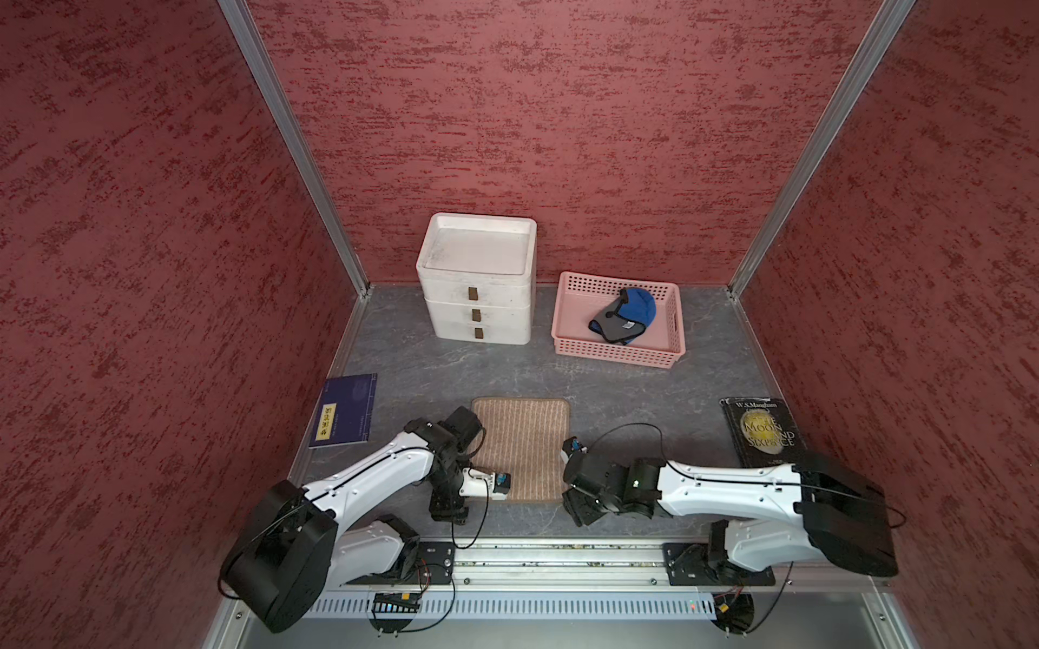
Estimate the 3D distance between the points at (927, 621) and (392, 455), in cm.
93.9
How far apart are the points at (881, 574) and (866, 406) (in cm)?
46.0
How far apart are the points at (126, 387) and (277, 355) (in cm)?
31.9
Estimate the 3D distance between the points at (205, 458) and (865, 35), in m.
1.443
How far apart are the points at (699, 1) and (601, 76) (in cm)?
20.3
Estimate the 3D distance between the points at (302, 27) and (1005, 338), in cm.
127.0
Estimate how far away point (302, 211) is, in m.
0.958
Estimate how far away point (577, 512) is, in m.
0.715
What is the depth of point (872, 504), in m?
0.458
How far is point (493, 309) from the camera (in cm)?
98.2
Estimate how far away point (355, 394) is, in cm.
98.8
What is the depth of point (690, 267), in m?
1.226
